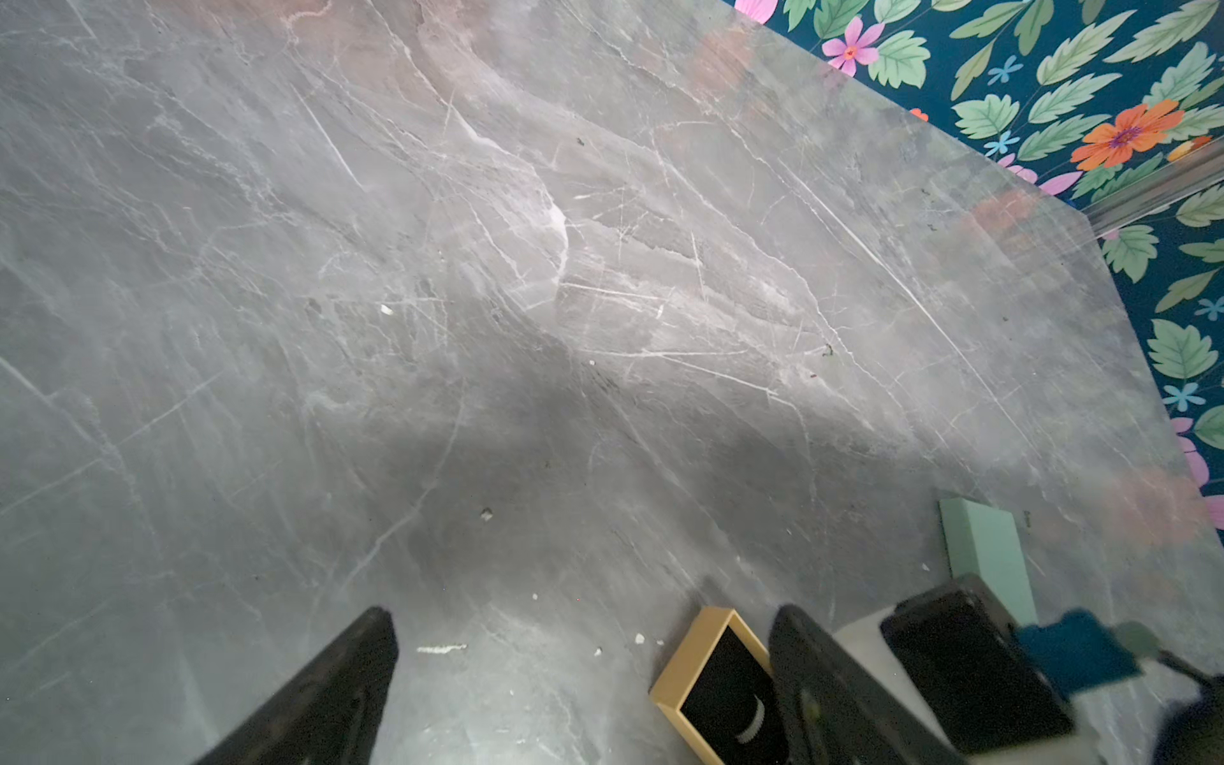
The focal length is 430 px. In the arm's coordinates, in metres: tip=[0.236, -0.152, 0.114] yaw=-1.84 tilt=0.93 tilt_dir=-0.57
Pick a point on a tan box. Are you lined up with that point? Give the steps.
Tan box: pixel (716, 619)
Spot straight below the gripper: (501, 605)
Offset right in the image ≈ 0.100 m
Offset up in the image ≈ -0.008 m
Image right, in the arm's axes = (cos(yaw), sin(yaw)) = (cos(-1.84), sin(-1.84)) = (-0.266, -0.964)
Image up, in the arm's axes = (-sin(yaw), cos(yaw)) = (0.964, -0.266)
Move = offset right × image right + offset up × image up = 0.100 × (-0.266, -0.964) + (-0.008) × (0.964, -0.266) = (-0.034, -0.094) m
Goal = tip + move = (0.236, -0.152) + (-0.034, -0.094) = (0.202, -0.246) m
Length of the move = √((-0.034)² + (-0.094)²) = 0.100 m
Lined up (within 0.02 m)? 0.100 ≥ 0.02, so no
